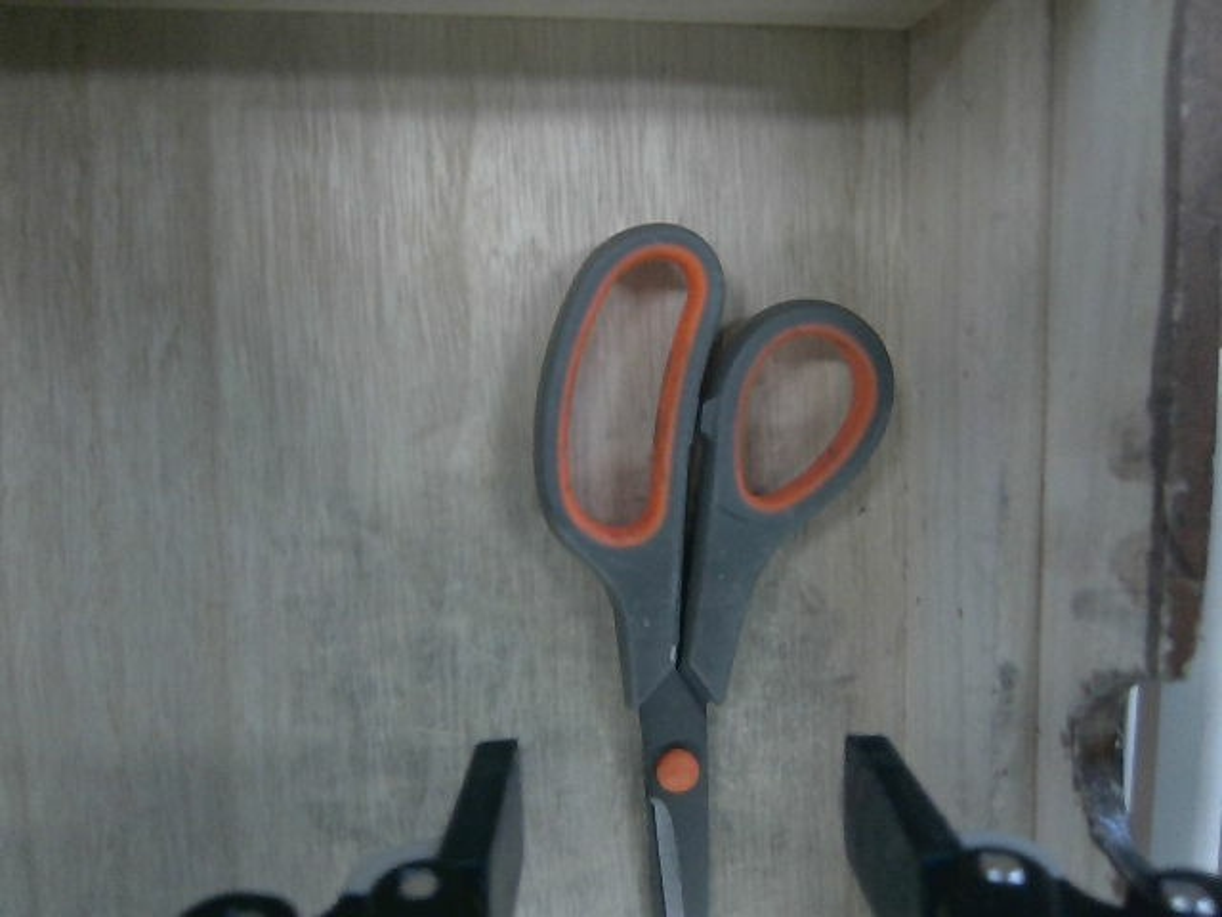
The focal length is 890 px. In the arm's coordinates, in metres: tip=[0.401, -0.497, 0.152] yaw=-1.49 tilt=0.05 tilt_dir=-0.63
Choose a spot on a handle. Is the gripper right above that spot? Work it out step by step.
Handle: pixel (634, 554)
Going straight down, the gripper lands at: (662, 700)
Offset right in the image ≈ -0.006 m
Offset up in the image ≈ 0.036 m
Image right, in the arm's axes = (cos(yaw), sin(yaw)) = (cos(-1.49), sin(-1.49)) = (0.081, -0.997)
Image up, in the arm's axes = (-sin(yaw), cos(yaw)) = (0.997, 0.081)
Move = offset right * image right + offset up * image up = -0.006 * (0.081, -0.997) + 0.036 * (0.997, 0.081) = (0.035, 0.009) m
Goal = tip + move = (0.401, -0.497) + (0.035, 0.009) = (0.436, -0.488) m
Length of the move = sqrt(0.035^2 + 0.009^2) = 0.036 m
Lined up (within 0.02 m)? 0.036 >= 0.02, so no
